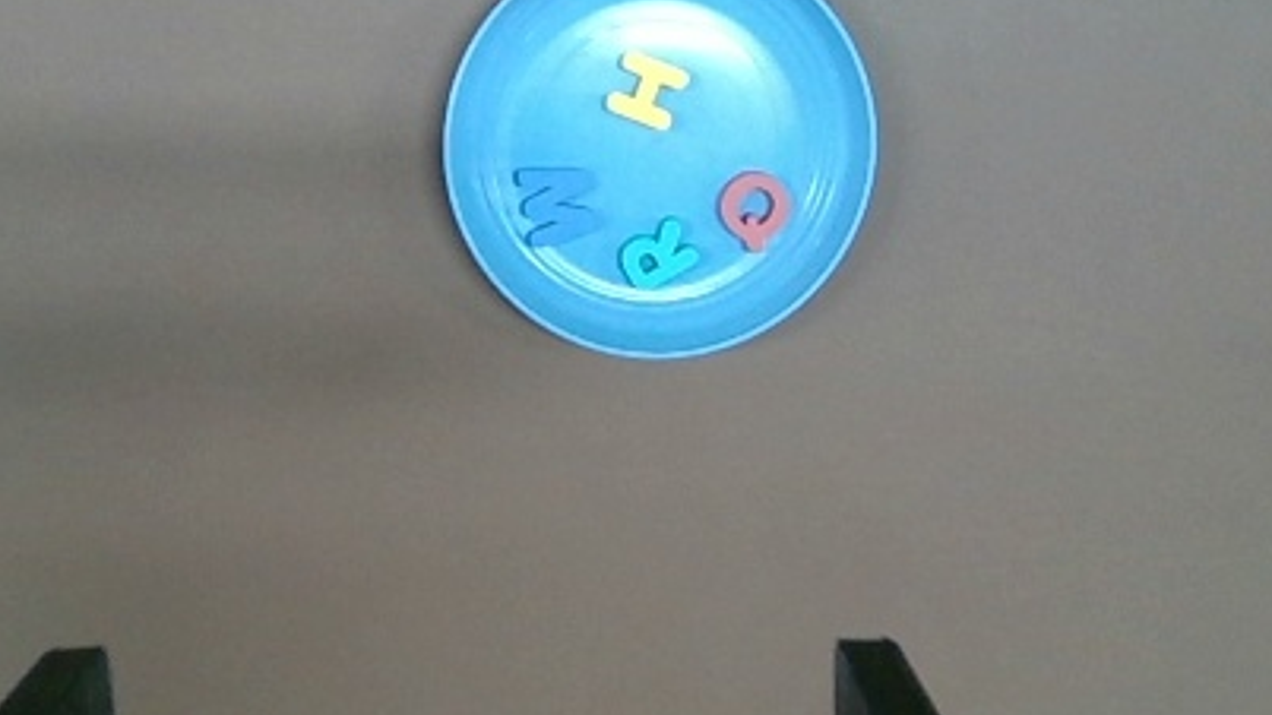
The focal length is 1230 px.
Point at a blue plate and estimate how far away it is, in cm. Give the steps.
Pixel: (659, 115)
Edge pixels: (444, 143), (874, 143)
Apparent size = 874 − 444 = 430 px
Physical size ≈ 19.7 cm
Depth = focal length × physical size ÷ apparent size = 1230 × 19.7 ÷ 430 = 56.4 cm
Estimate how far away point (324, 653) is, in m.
0.627
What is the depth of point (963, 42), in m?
0.573
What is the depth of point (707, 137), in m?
0.577
